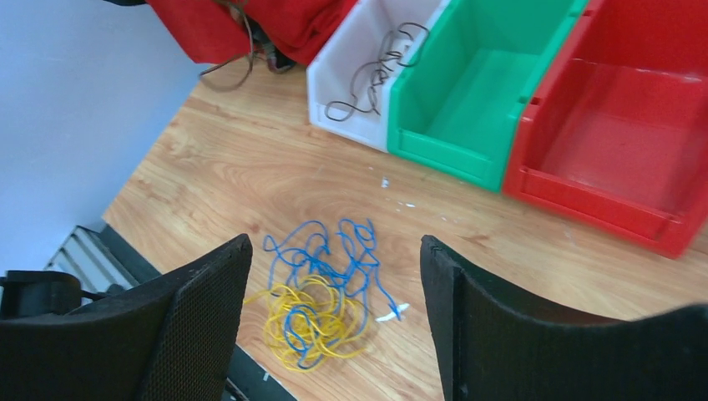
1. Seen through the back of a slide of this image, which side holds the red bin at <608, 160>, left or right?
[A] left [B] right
A
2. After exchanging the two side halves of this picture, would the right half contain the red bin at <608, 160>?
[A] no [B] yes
A
